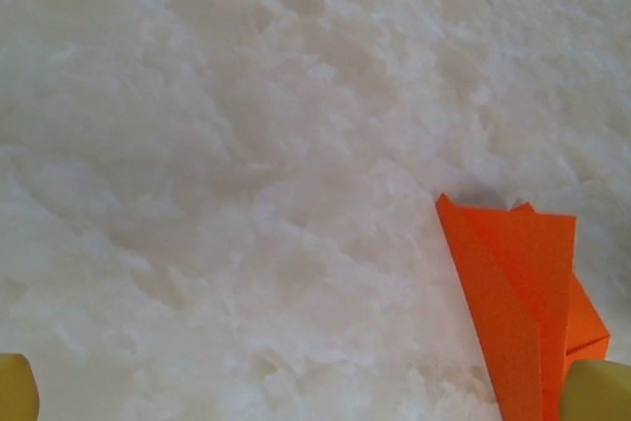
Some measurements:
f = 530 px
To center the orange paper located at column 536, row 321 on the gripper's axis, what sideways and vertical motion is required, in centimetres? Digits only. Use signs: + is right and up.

+12.9, -11.4

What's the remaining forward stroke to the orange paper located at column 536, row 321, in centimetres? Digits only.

15.5

